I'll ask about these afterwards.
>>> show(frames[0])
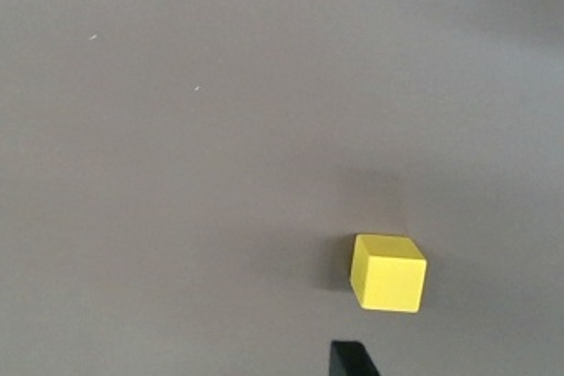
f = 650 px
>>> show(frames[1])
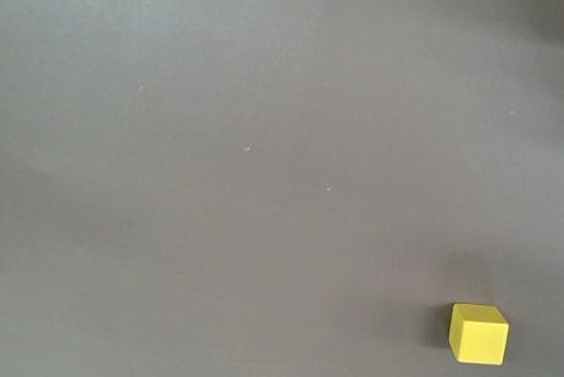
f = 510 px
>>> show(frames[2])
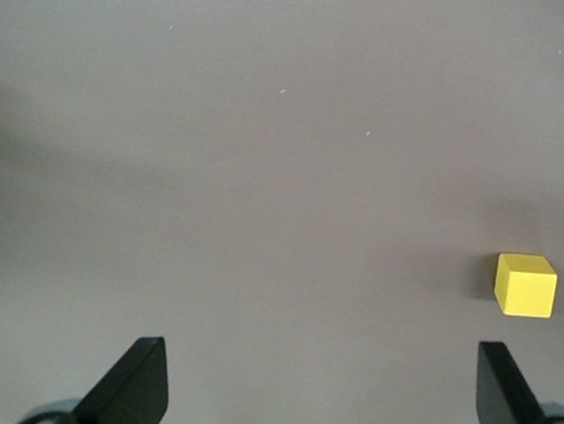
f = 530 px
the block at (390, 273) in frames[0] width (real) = 6 cm.
